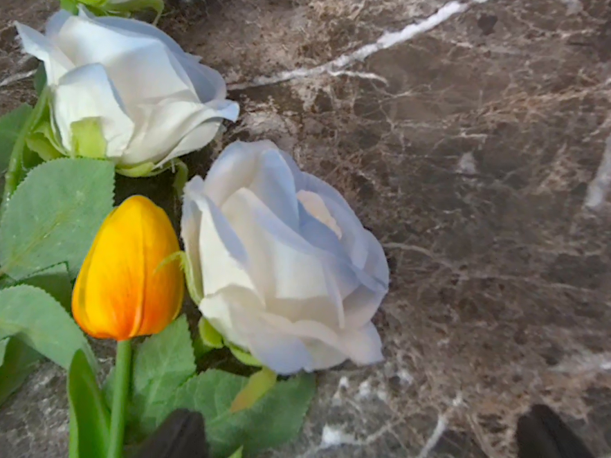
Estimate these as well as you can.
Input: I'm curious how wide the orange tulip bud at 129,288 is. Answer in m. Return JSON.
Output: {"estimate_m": 0.034}
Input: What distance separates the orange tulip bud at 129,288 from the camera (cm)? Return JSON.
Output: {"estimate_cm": 15.1}
